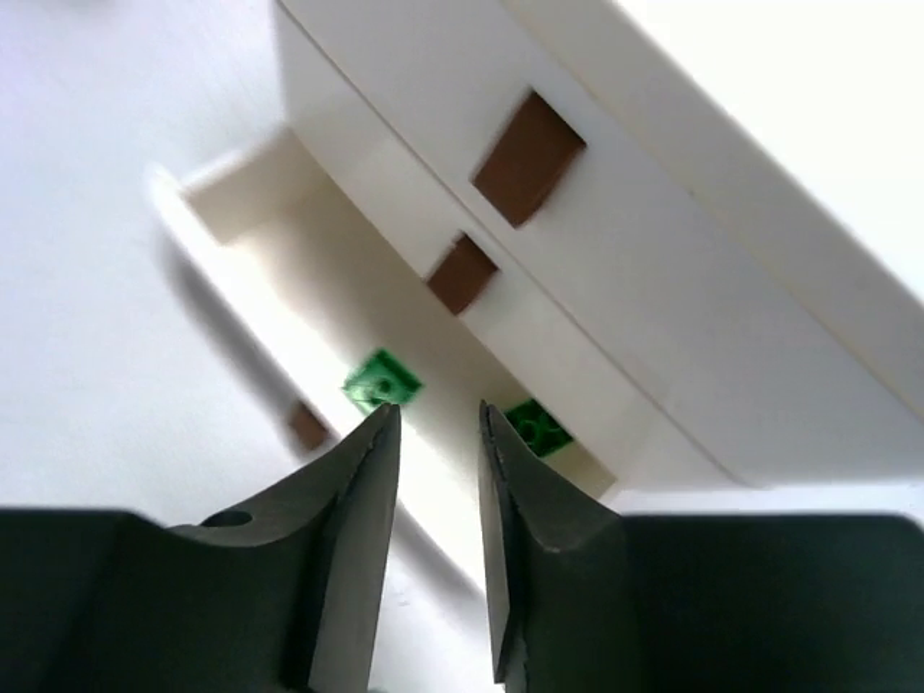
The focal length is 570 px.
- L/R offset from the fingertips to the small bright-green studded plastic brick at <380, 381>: 3.9 centimeters to the left
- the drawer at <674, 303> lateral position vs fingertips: 6.4 centimeters to the right
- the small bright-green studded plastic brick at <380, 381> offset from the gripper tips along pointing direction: 10.1 centimeters
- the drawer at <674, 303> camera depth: 15.2 centimeters
